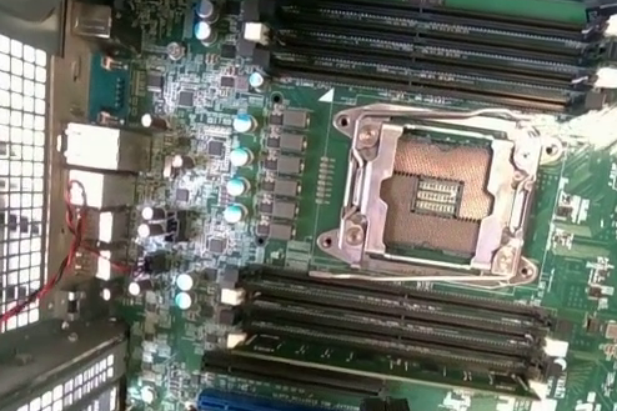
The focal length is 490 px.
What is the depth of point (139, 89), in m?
0.231
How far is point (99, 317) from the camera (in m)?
0.250
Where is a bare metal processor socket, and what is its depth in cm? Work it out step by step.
Location: (437, 198)
Opposite edges: (346, 190), (529, 199)
Span in the image = √((529 − 346)² + (199 − 190)²) = 183 px
True span ≈ 8.2 cm
Depth = focal length × true span ÷ span in the image = 490 × 8.2 ÷ 183 = 22.0 cm
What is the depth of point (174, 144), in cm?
23.4
